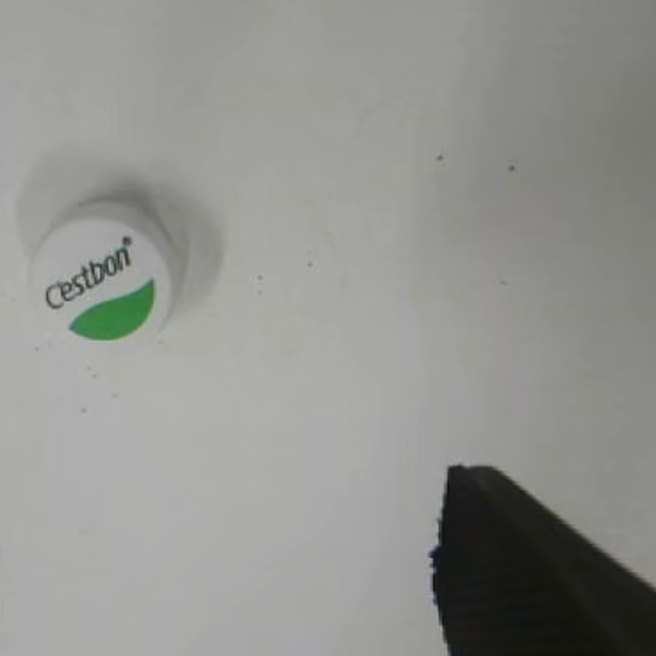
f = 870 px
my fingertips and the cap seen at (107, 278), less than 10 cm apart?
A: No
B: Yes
B
